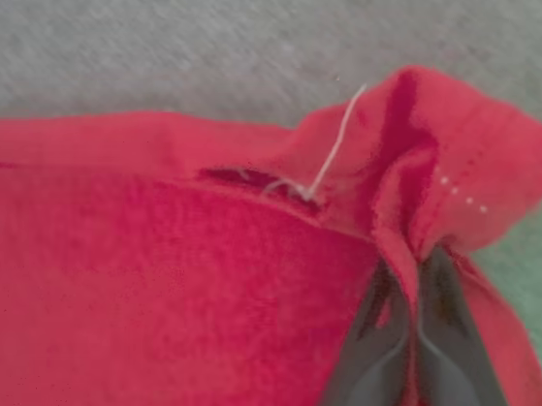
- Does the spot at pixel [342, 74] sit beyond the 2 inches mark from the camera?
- yes
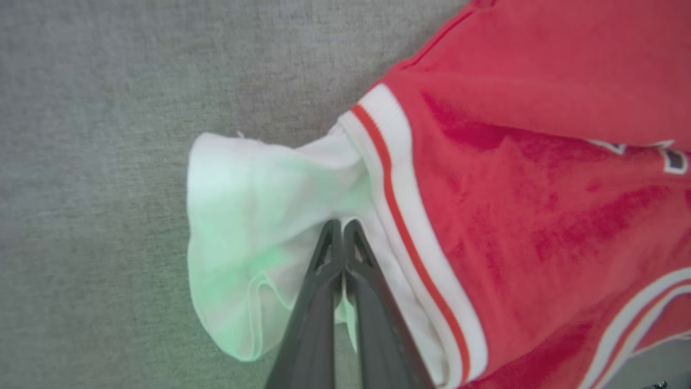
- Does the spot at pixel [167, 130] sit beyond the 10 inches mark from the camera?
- no
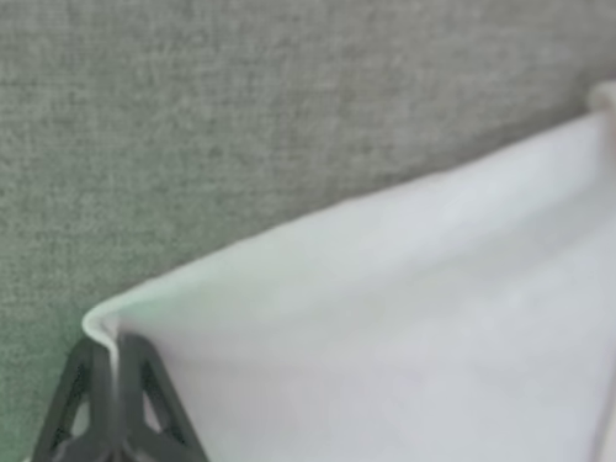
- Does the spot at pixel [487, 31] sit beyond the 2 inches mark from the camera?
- yes
